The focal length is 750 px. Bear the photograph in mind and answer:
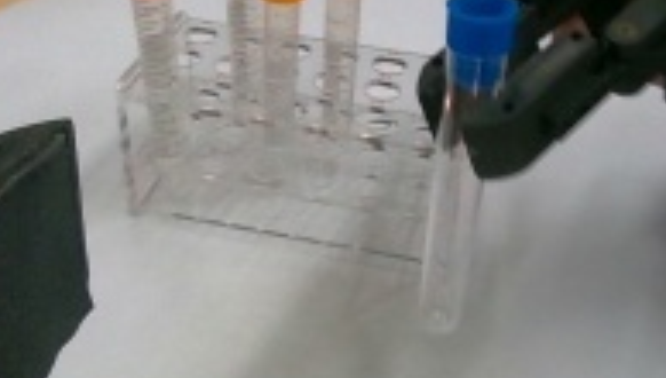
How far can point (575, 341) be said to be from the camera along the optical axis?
0.324 m

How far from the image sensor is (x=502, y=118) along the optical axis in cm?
17.5

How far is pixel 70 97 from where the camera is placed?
1.445 feet

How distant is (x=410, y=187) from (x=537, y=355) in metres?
0.088

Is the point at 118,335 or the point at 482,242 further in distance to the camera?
the point at 482,242

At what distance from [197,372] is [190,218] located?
0.089m

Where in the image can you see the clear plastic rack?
(310,180)

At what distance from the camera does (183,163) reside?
347mm

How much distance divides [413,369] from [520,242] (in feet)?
0.326

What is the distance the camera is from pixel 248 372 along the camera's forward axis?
0.302 m

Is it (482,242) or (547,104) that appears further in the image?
(482,242)

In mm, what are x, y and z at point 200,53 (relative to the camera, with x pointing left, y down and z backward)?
(63, -66, -355)

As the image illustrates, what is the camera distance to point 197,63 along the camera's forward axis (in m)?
0.347

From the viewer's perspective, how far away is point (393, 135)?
31.6cm

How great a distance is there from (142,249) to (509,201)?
18.8 centimetres

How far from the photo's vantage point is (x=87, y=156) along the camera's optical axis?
400mm

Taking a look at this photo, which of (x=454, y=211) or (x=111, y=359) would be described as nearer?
(x=454, y=211)

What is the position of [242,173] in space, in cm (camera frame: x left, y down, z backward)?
(4.2, -0.8, -34.3)
